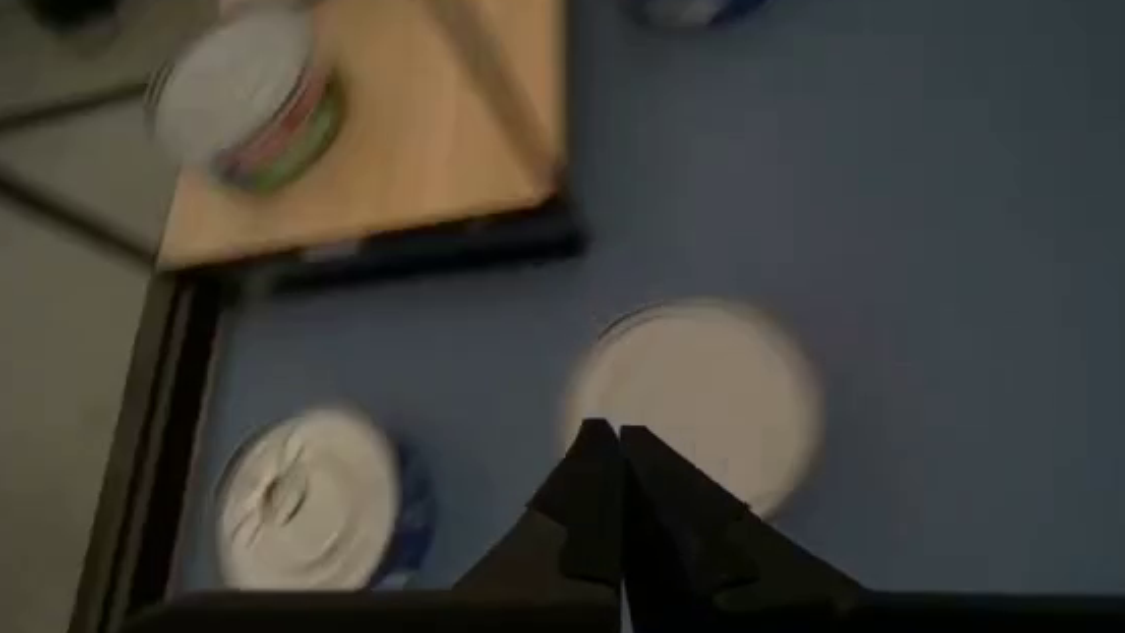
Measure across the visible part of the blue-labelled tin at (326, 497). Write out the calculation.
Physical span: about 8.7 cm
Edges: (218, 497), (432, 497)
Span in the image = 432 - 218 = 214 px
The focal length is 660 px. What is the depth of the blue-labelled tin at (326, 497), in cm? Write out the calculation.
Depth = focal length * physical span / span in the image = 660 * 8.7 / 214 = 26.8 cm
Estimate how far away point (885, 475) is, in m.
0.23
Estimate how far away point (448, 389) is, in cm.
29.0
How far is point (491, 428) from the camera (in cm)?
27.8
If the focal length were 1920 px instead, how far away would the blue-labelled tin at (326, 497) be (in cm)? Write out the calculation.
Depth = focal length * physical span / span in the image = 1920 * 8.7 / 214 = 78.1 cm
